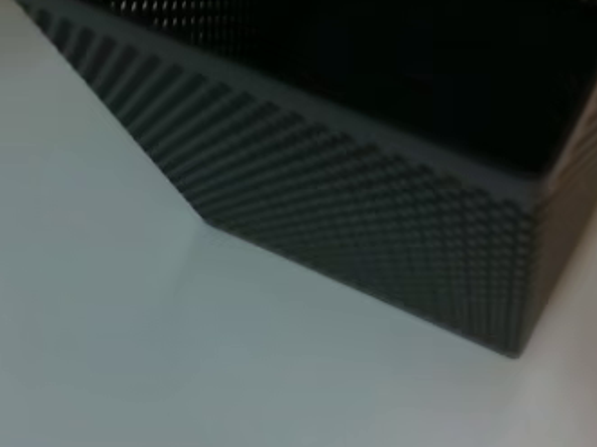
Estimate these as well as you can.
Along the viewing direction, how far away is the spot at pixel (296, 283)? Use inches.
around 8.8 in
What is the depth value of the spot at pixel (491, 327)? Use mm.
around 193 mm
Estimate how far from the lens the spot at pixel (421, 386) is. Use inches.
around 8.4 in
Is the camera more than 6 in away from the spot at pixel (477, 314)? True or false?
true
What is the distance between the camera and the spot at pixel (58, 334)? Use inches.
around 9.0 in
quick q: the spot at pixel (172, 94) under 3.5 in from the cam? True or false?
false
